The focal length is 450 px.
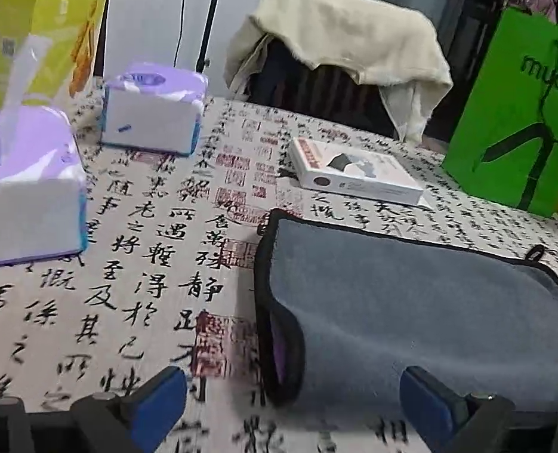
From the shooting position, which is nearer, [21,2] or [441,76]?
[21,2]

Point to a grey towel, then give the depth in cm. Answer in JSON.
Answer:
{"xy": [422, 320], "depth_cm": 27.6}

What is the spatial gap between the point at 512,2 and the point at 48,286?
333.2cm

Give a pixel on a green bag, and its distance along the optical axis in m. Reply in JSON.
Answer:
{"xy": [527, 105], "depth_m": 0.514}

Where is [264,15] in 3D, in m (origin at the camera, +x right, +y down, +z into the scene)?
(-0.047, -0.615, 1.194)

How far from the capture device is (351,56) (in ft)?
4.24

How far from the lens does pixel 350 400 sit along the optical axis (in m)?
0.19

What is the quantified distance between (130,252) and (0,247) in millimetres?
88

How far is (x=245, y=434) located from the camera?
0.19 meters

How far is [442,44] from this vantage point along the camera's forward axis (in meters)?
1.83

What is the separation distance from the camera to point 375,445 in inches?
7.64

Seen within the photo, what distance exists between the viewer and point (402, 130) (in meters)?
1.39

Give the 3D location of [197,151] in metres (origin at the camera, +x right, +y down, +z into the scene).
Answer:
(-0.087, -0.080, 0.465)

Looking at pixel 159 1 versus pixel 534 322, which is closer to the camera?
pixel 534 322

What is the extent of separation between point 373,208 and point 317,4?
1.02 m

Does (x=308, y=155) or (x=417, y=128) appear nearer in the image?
(x=308, y=155)

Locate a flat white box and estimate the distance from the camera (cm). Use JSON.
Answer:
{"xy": [357, 170], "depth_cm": 45.7}

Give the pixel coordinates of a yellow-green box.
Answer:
(49, 27)

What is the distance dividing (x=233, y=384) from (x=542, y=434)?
0.16m

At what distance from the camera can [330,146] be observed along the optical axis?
0.51 meters

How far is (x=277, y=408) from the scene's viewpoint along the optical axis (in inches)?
8.01
